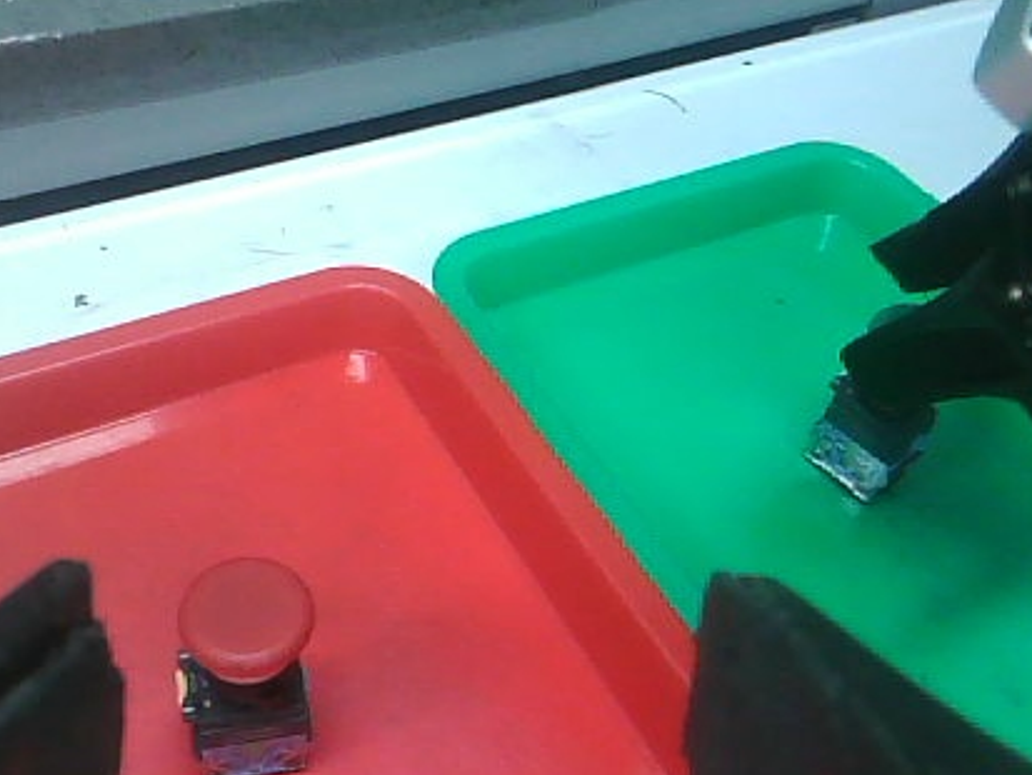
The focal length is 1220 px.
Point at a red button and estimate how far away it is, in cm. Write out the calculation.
Position in the image: (246, 621)
Opposite edges: (201, 663), (294, 570)
Size in pixels = √((294 - 201)² + (663 - 570)²) = 132 px
Real size ≈ 3.7 cm
Depth = focal length × real size / size in pixels = 1220 × 3.7 / 132 = 34.2 cm
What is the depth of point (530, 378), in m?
0.490
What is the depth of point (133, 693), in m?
0.402
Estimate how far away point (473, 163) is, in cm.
63.7
